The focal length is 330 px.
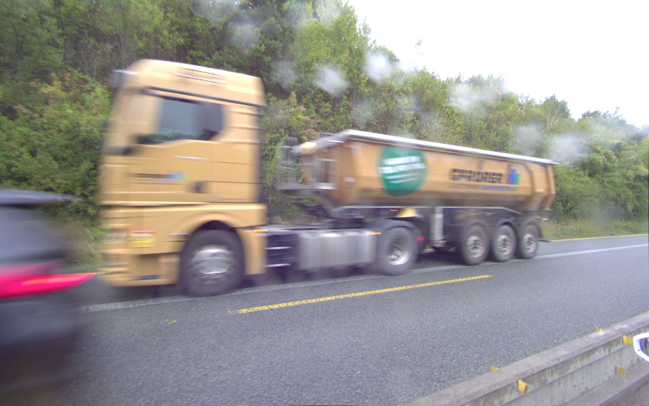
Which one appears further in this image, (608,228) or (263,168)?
(608,228)

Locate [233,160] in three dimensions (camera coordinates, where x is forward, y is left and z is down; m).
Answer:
(5.38, 1.52, -0.69)

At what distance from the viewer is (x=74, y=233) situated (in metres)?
2.28

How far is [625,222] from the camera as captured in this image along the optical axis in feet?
79.0

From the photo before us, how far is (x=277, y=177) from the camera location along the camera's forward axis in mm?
5774

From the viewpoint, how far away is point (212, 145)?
5376 mm

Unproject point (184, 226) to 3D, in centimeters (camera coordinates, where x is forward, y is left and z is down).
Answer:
(313, 134, 19)

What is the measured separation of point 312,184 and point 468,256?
595 cm

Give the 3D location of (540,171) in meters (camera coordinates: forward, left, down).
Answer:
(10.37, -6.65, -1.02)

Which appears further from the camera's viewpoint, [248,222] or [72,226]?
[248,222]

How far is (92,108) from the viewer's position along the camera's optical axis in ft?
38.5

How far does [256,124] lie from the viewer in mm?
5434

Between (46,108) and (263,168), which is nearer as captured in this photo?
(263,168)

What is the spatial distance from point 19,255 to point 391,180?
657 cm

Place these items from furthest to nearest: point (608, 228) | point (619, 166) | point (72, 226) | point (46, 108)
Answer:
point (619, 166) → point (608, 228) → point (46, 108) → point (72, 226)

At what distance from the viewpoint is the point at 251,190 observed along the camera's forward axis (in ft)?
18.3

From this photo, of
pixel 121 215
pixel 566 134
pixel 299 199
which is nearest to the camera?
pixel 121 215

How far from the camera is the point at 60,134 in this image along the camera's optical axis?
32.0 ft

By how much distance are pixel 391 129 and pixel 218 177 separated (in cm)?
396

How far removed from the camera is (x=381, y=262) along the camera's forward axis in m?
7.66

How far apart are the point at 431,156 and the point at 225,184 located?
16.0 ft

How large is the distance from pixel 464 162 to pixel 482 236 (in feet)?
7.63

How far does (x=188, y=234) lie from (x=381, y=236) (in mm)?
5274
